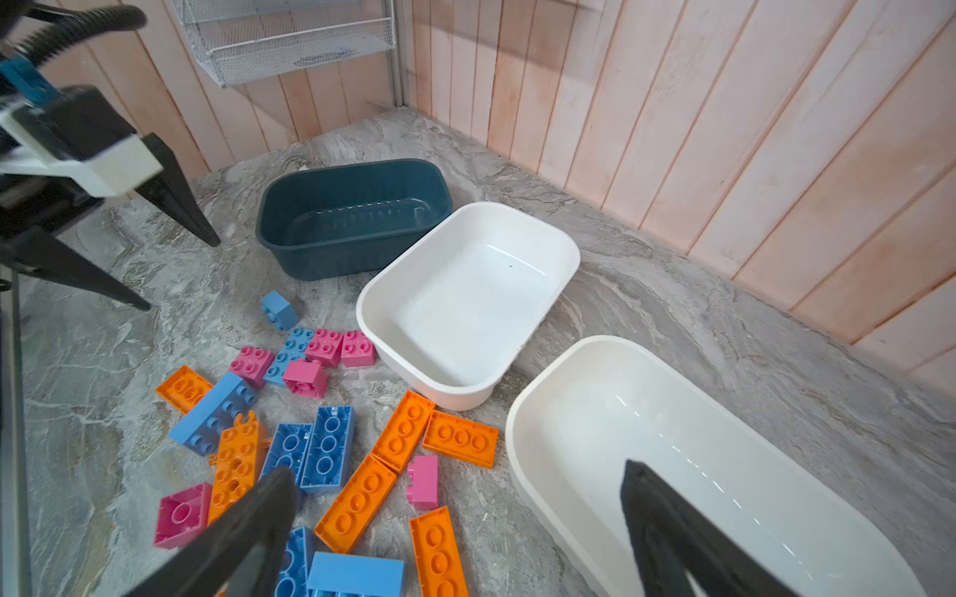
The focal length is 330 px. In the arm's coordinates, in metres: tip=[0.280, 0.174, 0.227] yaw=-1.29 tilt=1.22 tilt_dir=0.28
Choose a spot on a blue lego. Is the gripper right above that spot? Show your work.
Blue lego: pixel (230, 396)
Where the gripper would land: (449, 569)
Offset right in the image ≈ -0.204 m
Offset up in the image ≈ 0.120 m
Image right, in the arm's axes = (cos(yaw), sin(yaw)) = (cos(-1.29), sin(-1.29)) = (0.277, -0.961)
Image up, in the arm's axes = (-sin(yaw), cos(yaw)) = (0.961, 0.277)
Move = offset right · image right + offset up · image up = -0.204 · (0.277, -0.961) + 0.120 · (0.961, 0.277) = (0.059, 0.229) m
Goal = tip + move = (0.280, 0.174) + (0.059, 0.229) = (0.339, 0.403) m
Length of the move = √(0.059² + 0.229²) = 0.236 m
Lined up (within 0.02 m)? 0.236 ≥ 0.02, so no
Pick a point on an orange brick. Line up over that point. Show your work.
Orange brick: pixel (353, 508)
Where the gripper would land: (449, 569)
Offset right in the image ≈ -0.077 m
Offset up in the image ≈ 0.037 m
Image right, in the arm's axes = (cos(yaw), sin(yaw)) = (cos(-1.29), sin(-1.29)) = (0.277, -0.961)
Image up, in the arm's axes = (-sin(yaw), cos(yaw)) = (0.961, 0.277)
Move = offset right · image right + offset up · image up = -0.077 · (0.277, -0.961) + 0.037 · (0.961, 0.277) = (0.014, 0.084) m
Goal = tip + move = (0.280, 0.174) + (0.014, 0.084) = (0.294, 0.258) m
Length of the move = √(0.014² + 0.084²) = 0.085 m
Lined up before the move (within 0.02 m)? 0.085 ≥ 0.02, so no
